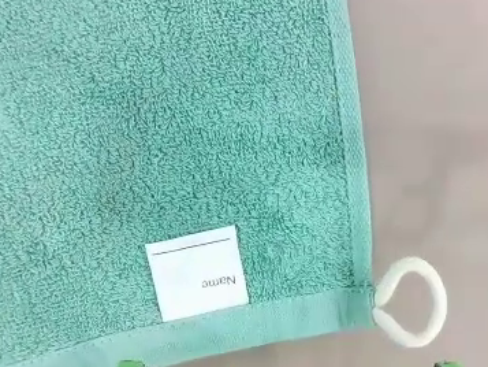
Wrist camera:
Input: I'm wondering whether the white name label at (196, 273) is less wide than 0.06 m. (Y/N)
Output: Y
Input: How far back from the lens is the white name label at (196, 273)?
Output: approximately 17.7 cm
